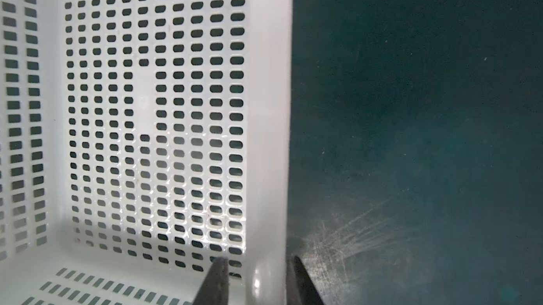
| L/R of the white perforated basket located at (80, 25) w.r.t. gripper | left |
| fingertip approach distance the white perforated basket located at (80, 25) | 0.179 meters |
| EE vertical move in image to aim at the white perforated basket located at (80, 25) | up |
